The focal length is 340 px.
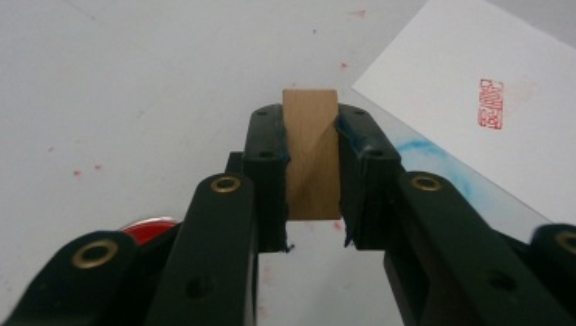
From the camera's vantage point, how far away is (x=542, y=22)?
0.214 m

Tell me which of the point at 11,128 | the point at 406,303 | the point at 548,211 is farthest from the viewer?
the point at 11,128

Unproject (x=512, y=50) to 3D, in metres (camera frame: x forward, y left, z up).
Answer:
(0.208, -0.141, 0.070)

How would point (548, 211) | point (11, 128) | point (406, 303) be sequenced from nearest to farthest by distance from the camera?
point (406, 303), point (548, 211), point (11, 128)

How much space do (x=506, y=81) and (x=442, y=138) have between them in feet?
0.188

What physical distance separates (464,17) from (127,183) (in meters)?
0.232

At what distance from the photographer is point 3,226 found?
179mm

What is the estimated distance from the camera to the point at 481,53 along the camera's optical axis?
20.8 centimetres

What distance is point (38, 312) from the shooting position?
0.049m

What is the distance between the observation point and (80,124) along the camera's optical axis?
0.657ft

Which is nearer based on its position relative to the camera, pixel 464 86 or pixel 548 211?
pixel 548 211

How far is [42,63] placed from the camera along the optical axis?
21.7 cm

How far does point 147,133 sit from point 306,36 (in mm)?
116

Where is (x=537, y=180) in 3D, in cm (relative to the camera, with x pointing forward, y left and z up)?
(18.0, -13.4, -0.9)

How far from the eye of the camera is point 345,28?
219mm

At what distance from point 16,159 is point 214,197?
0.600 feet

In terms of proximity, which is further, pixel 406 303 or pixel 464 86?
pixel 464 86

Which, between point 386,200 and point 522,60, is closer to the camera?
point 386,200

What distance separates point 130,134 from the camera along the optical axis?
0.646ft

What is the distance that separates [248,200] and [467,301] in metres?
0.044

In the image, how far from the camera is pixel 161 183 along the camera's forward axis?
18.6 centimetres

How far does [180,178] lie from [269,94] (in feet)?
0.234

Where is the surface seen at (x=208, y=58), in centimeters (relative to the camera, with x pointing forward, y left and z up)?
(21.5, 5.1, 6.7)
